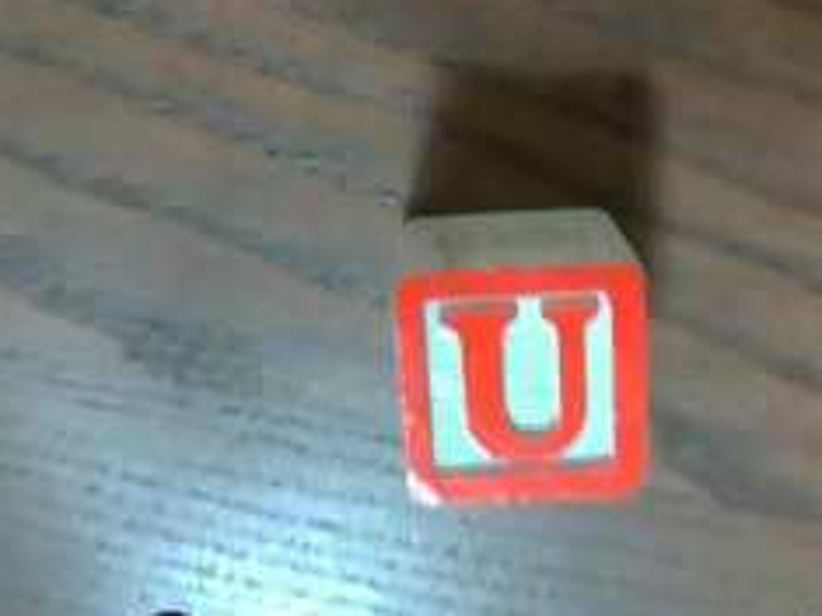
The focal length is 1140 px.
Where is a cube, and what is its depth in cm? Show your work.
Position in the image: (522, 295)
Endpoints: (400, 358), (645, 358)
Apparent span = 645 - 400 = 245 px
Actual span ≈ 2.9 cm
Distance = focal length × actual span / apparent span = 1140 × 2.9 / 245 = 13.5 cm
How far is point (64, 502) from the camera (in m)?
0.172
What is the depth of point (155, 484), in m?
0.172
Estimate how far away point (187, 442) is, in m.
0.170
